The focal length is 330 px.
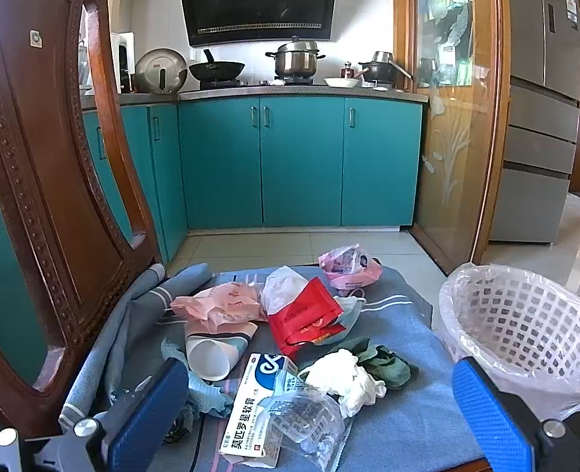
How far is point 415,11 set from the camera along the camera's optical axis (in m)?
1.52

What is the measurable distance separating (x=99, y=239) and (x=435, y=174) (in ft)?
4.94

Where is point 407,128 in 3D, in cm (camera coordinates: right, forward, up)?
(60.1, 155.9, 57.6)

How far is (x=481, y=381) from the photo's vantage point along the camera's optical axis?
3.17 inches

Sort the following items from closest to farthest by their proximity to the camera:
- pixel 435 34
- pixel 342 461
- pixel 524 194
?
1. pixel 342 461
2. pixel 435 34
3. pixel 524 194

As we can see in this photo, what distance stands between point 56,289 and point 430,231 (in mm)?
1616

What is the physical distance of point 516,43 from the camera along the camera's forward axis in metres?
1.18

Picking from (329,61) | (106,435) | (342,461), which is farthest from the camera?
(329,61)

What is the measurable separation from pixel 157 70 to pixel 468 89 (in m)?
1.56

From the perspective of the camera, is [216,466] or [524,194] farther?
[524,194]

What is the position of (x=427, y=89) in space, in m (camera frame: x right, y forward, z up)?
(0.715, 1.507, 0.807)

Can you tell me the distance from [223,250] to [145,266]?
1143 mm

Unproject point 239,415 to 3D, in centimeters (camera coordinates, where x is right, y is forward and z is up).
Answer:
(-4.9, 26.4, -16.2)

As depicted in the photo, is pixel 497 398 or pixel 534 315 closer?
pixel 497 398

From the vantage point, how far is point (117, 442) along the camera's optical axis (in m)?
0.06

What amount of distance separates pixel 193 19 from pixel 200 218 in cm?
125.2

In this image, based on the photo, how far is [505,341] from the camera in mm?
453

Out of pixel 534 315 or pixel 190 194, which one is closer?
pixel 534 315

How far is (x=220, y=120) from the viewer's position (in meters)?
1.53

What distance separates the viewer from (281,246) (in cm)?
164.0

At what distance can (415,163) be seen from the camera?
163.4cm

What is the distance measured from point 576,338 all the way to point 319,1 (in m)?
1.98

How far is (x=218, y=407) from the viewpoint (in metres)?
0.27
